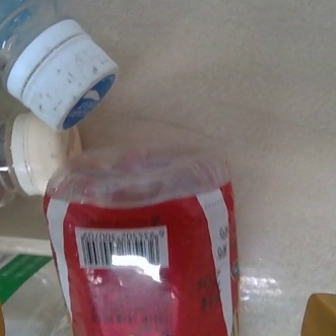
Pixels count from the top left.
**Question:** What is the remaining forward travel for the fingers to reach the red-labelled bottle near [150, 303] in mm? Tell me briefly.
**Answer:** 13mm in the pointing direction.

